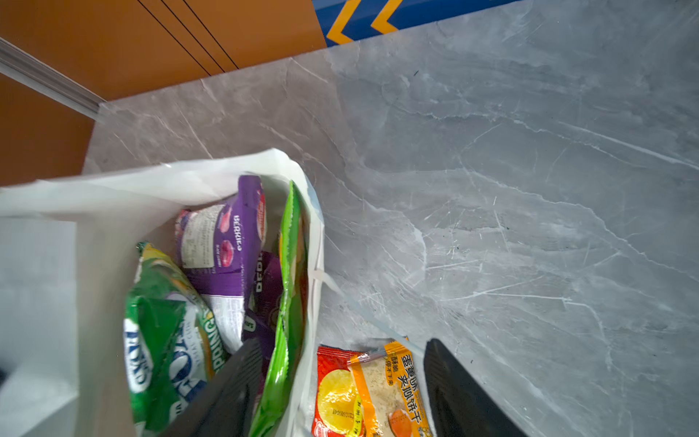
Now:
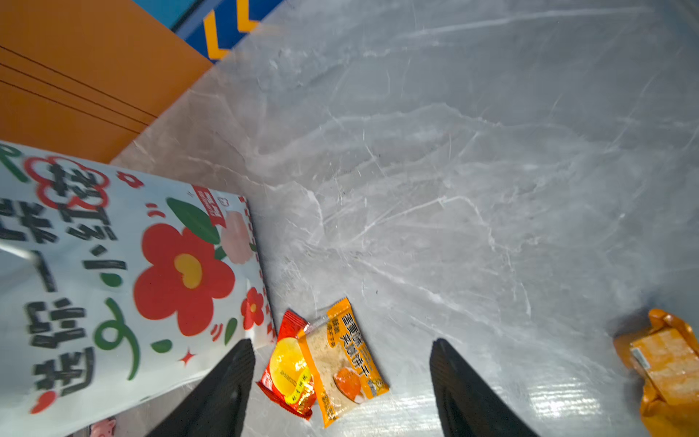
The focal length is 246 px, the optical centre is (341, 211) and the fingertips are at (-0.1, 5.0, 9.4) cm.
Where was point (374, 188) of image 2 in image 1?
[494, 258]
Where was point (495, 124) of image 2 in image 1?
[639, 253]
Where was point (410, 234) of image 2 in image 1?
[522, 319]
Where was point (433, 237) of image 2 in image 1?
[547, 332]
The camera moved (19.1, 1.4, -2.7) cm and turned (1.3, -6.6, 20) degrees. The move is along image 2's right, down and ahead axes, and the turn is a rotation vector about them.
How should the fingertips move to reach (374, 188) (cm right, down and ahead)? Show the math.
In image 1: (494, 258)
Lens distortion: small
Corrected for the turn = (494, 258) rotated by (-1.3, 6.6, -20) degrees = (545, 203)
Parallax in x = 545 − 374 = 171 px
Pixels from centre = 545 − 341 = 204 px
Depth = (focal length × move right − pixels from centre × move ahead) / parallax = (246 × 19.1 − 204 × (-2.7)) / 171 = (4698.6 − (-550.8)) / 171 = 5249.4 / 171 = 30.7 cm
Right of the camera ≈ 4.2 cm
Down from the camera ≈ -2.7 cm
From the fingertips = (right, down, depth) − fingertips = (4.2, -2.7, 30.7) − (-0.1, 5.0, 9.4) = (4.3, -7.7, 21.3) cm
Would closing now pinch that exact spot? no
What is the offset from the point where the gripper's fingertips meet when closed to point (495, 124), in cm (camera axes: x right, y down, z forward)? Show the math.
In image 1: (639, 253)
Lens distortion: small
Corrected for the turn = (639, 253) rotated by (-1.3, 6.6, -20) degrees = (717, 138)
Parallax in x = 717 − 495 = 222 px
Pixels from centre = 717 − 341 = 376 px
Depth = (focal length × move right − pixels from centre × move ahead) / parallax = (246 × 19.1 − 376 × (-2.7)) / 222 = (4698.6 − (-1015.2)) / 222 = 5713.8 / 222 = 25.7 cm
Right of the camera ≈ 16.2 cm
Down from the camera ≈ -8.6 cm
From the fingertips = (right, down, depth) − fingertips = (16.2, -8.6, 25.7) − (-0.1, 5.0, 9.4) = (16.3, -13.6, 16.3) cm
Would closing now pinch that exact spot? no
